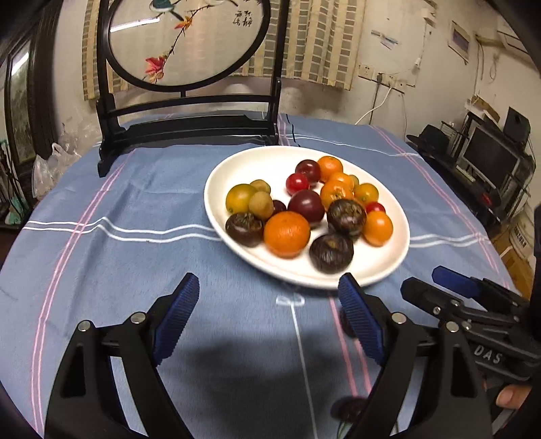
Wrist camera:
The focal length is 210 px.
> Looking at this photo, what's the depth of the white plate @ (389,267)?
16.8 cm
> The surface at (359,357) and the surface at (222,150): how much farther off is the second one?
23.9 cm
> I need the depth offset of the dark wooden stand @ (189,132) relative to the surface at (166,226), please.
13.0 cm
> Determine whether the surface at (359,223) is positioned farther from the camera than the surface at (256,369).
yes
> Give me the range from the camera to the surface at (111,214).
21.1 cm
> Depth reading at the surface at (205,159)?
34.5 cm
